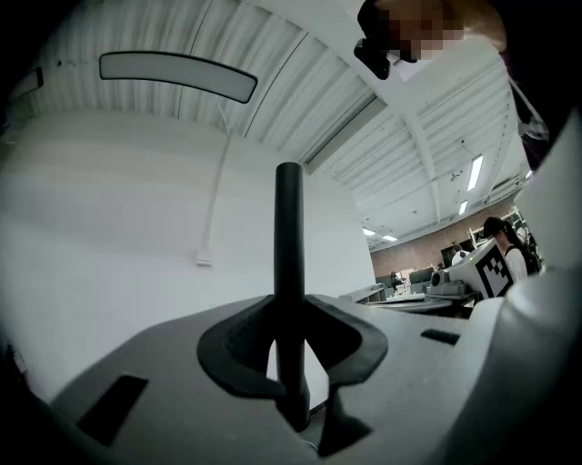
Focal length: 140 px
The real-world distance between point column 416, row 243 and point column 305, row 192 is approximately 6171 mm.
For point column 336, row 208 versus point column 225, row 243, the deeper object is point column 336, row 208.
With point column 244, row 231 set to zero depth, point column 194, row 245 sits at -224 mm.
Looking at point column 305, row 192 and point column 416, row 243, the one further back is point column 416, row 243.
